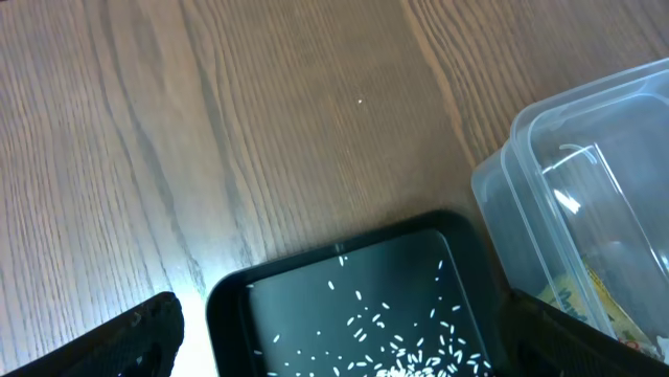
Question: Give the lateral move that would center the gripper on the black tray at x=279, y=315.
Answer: 0.043 meters to the left

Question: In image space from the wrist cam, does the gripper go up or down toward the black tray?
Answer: Down

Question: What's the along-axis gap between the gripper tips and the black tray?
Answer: 0.117 meters

